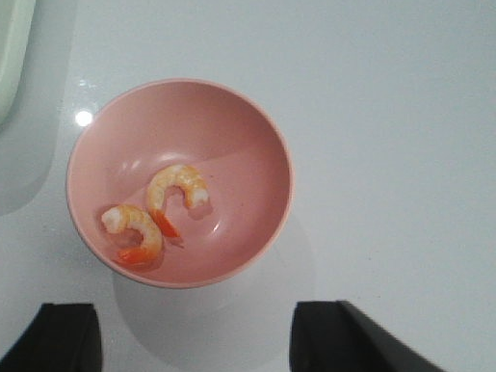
Measure the width of the pink bowl from the image.
(A) 8.9 cm
(B) 13.5 cm
Answer:
B
